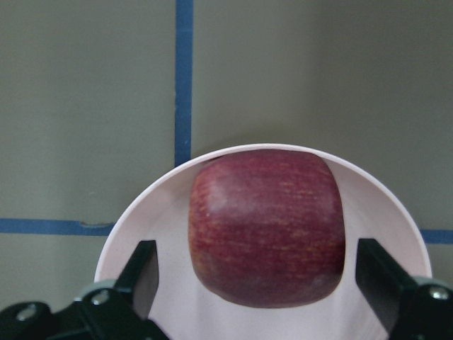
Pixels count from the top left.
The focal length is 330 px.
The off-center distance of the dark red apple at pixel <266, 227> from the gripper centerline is 0.2 cm right.
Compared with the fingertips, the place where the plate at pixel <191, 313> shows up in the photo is lower.
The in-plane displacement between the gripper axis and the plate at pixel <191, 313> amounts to 3.9 cm left and 6.5 cm down.
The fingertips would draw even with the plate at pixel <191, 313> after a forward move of 4.1 cm.
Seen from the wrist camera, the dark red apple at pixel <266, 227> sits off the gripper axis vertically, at 2.3 cm up.
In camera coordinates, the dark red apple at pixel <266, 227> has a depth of 12.5 cm.
